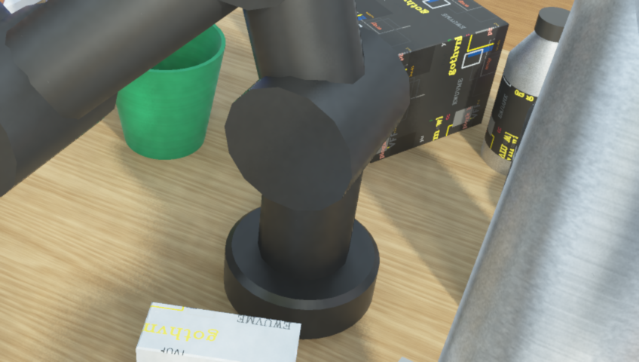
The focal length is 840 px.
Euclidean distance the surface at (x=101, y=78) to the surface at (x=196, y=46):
235mm
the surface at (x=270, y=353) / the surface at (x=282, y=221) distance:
104mm
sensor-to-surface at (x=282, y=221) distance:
485mm
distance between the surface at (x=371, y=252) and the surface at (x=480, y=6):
254mm
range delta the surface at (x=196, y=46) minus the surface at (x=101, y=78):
228mm
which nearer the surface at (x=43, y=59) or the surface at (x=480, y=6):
the surface at (x=43, y=59)
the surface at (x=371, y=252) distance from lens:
533mm
